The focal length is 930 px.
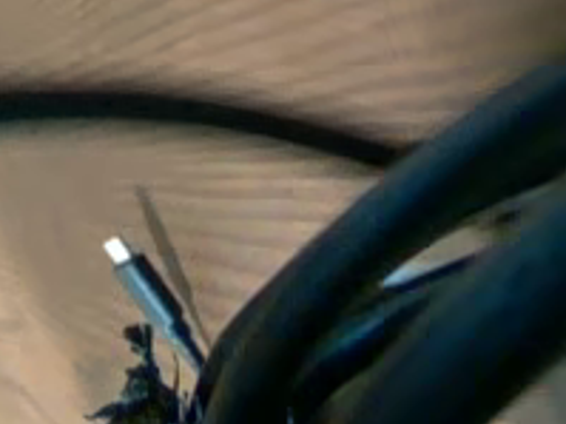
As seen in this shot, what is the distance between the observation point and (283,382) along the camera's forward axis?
85 mm

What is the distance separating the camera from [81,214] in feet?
0.971

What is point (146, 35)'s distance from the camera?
203 millimetres

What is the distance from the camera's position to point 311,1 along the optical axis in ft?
0.477

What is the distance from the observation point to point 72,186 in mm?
293

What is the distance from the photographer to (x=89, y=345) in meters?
0.353

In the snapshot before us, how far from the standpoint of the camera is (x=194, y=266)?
0.231 metres

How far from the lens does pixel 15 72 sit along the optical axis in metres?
0.299

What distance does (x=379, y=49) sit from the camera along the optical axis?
0.447 ft
